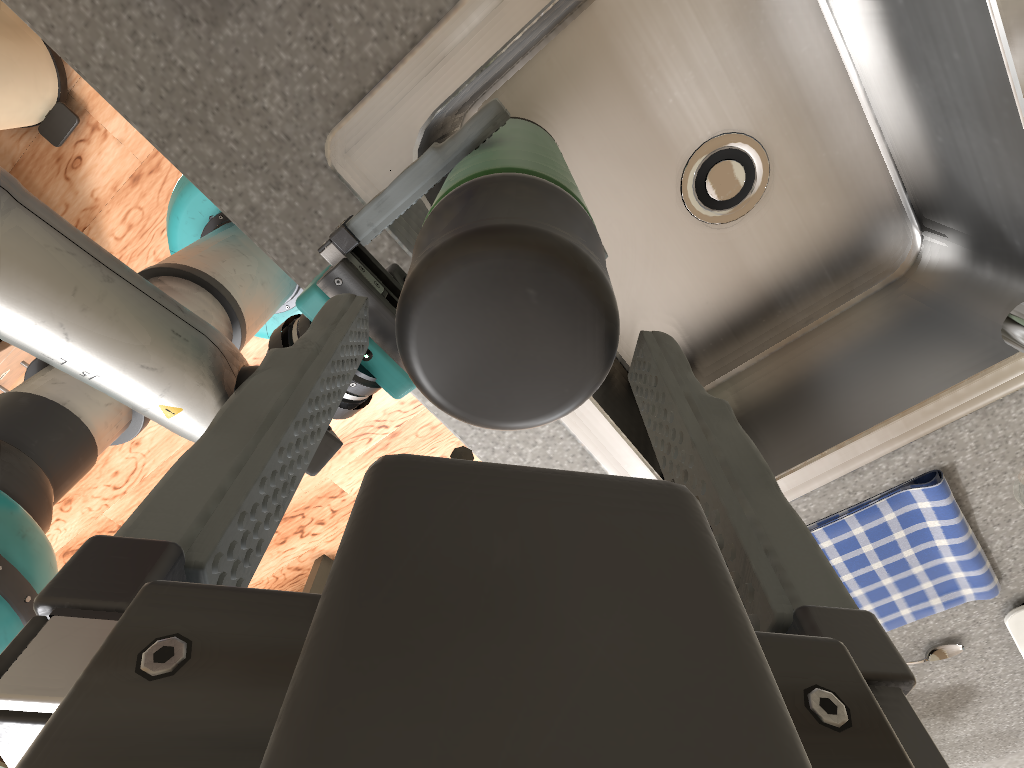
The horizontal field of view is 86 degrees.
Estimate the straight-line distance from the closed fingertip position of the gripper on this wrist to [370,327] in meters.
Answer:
0.157

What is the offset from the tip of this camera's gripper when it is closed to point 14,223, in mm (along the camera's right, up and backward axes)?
(-211, 55, -68)

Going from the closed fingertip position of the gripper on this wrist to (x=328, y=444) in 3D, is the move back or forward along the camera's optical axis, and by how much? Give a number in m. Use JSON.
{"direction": "forward", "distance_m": 0.096}

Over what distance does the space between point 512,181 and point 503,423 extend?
8.4 centimetres

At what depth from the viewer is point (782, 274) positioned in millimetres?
626

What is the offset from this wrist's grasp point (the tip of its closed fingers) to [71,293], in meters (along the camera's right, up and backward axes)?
(-0.200, 0.028, -0.085)

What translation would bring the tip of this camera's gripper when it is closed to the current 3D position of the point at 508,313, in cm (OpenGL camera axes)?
(0.2, 0.6, 1.1)

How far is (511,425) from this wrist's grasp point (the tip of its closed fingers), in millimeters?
29

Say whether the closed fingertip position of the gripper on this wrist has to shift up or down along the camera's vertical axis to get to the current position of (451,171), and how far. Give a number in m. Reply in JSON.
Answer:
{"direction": "up", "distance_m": 0.090}

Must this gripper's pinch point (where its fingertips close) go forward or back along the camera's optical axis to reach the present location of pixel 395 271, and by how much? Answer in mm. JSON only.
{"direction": "forward", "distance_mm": 168}

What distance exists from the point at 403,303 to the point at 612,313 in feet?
0.200

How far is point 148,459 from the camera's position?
170.8cm

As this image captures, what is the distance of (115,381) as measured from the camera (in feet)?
0.917

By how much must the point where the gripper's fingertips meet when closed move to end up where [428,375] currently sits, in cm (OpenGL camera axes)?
(-2.3, -1.1, 0.0)

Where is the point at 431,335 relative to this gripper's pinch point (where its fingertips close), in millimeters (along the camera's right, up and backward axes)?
(-21, 0, 7)

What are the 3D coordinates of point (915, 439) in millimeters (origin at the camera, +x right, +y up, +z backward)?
(388, -53, -529)

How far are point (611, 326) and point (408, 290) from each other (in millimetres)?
60

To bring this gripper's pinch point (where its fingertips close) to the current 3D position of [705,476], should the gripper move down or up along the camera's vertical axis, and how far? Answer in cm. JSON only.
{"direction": "down", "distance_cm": 3.2}

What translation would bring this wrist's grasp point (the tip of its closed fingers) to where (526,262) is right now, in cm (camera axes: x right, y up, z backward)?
(0.7, 1.9, 1.8)

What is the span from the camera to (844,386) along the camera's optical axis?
57.7 cm
